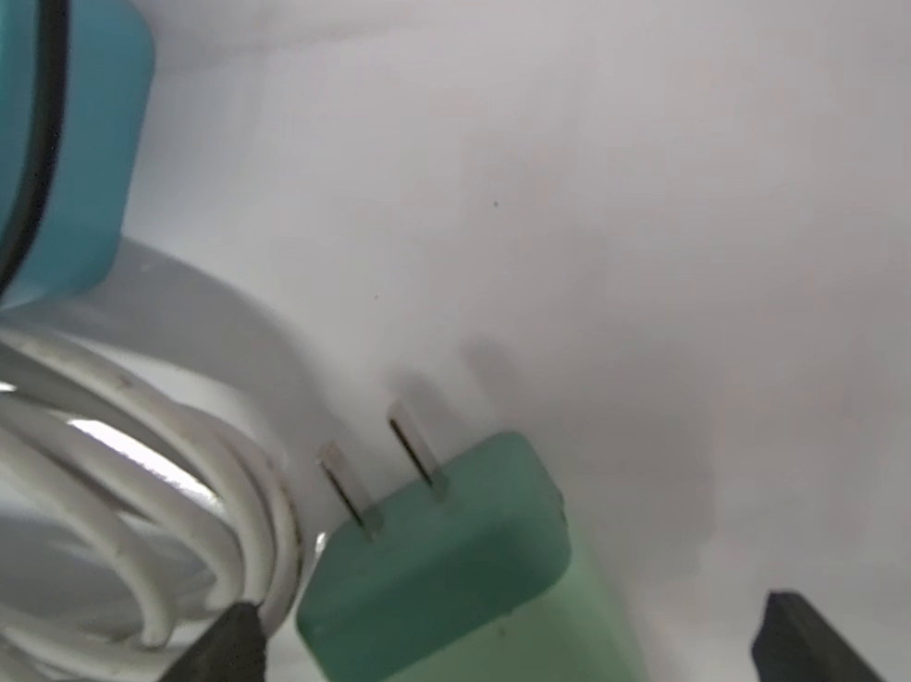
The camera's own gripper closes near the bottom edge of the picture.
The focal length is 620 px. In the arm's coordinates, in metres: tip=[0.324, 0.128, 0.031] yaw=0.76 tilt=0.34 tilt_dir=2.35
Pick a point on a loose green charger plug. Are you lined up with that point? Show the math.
Loose green charger plug: at (475, 647)
Where the gripper would land: (501, 648)
Error right in the image ≈ -0.004 m
Error up in the image ≈ 0.008 m
Image right, in the arm's axes = (cos(yaw), sin(yaw)) = (cos(0.76), sin(0.76)) = (0.725, 0.689)
Image up, in the arm's axes = (-sin(yaw), cos(yaw)) = (-0.689, 0.725)
Move = error right × image right + error up × image up = -0.004 × (0.725, 0.689) + 0.008 × (-0.689, 0.725) = (-0.008, 0.003) m
New position = tip + move = (0.324, 0.128) + (-0.008, 0.003) = (0.316, 0.131) m
Length of the move = √((-0.008)² + 0.003²) = 0.009 m
Lined up (within 0.02 m)? 0.009 < 0.02, so yes
